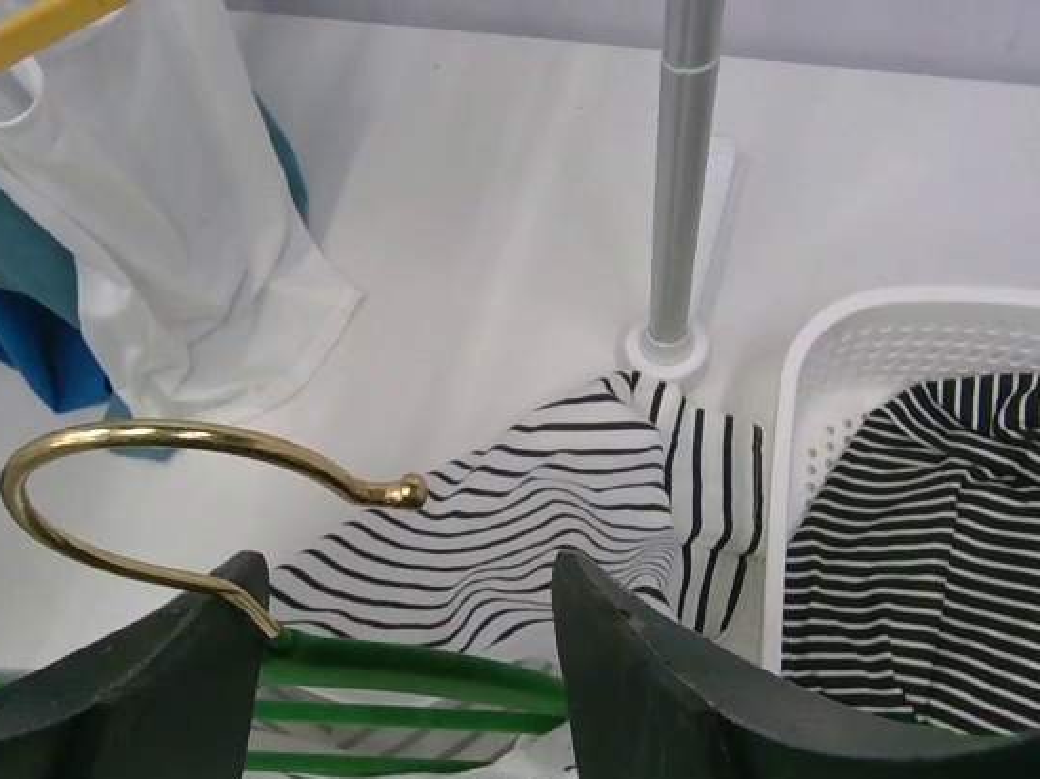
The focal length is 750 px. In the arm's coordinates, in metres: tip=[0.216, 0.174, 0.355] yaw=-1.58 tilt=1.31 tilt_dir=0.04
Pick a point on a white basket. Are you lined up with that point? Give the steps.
White basket: at (880, 341)
Going straight down, the gripper lands at: (516, 727)
Offset right in the image ≈ 0.238 m
Offset up in the image ≈ 0.213 m
Image right, in the arm's axes = (cos(yaw), sin(yaw)) = (cos(-1.58), sin(-1.58)) = (-0.009, -1.000)
Image up, in the arm's axes = (-sin(yaw), cos(yaw)) = (1.000, -0.009)
Move = offset right · image right + offset up · image up = 0.238 · (-0.009, -1.000) + 0.213 · (1.000, -0.009) = (0.211, -0.240) m
Goal = tip + move = (0.216, 0.174) + (0.211, -0.240) = (0.427, -0.066) m
Distance to move = √(0.211² + (-0.240)²) = 0.320 m
Lined up (within 0.02 m)? 0.320 ≥ 0.02, so no
